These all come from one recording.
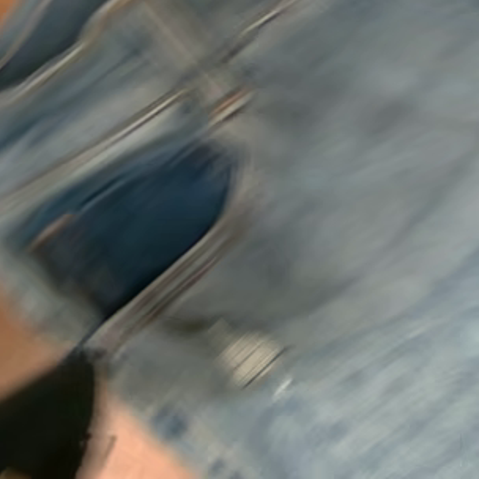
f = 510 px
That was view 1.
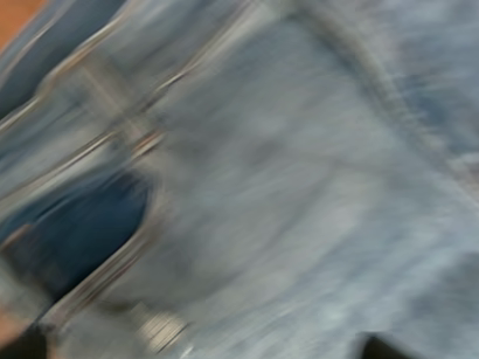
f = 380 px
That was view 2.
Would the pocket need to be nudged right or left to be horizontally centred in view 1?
Right

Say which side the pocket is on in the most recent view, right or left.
Left

